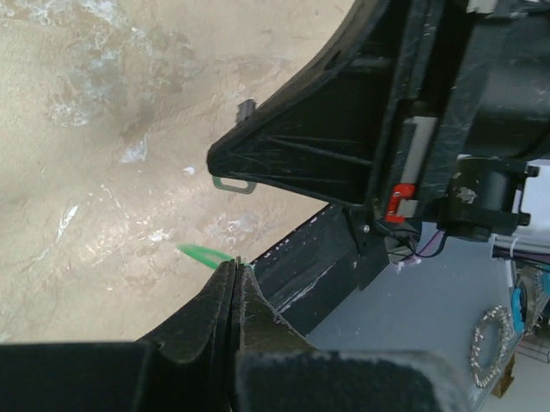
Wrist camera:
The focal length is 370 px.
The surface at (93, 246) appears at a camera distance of 26.4 centimetres.
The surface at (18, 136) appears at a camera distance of 22.9 centimetres.
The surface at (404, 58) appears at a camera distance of 12.9 centimetres.
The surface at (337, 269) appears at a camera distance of 43.0 centimetres.
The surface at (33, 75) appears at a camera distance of 23.1 centimetres.
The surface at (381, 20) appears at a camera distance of 12.7 centimetres.
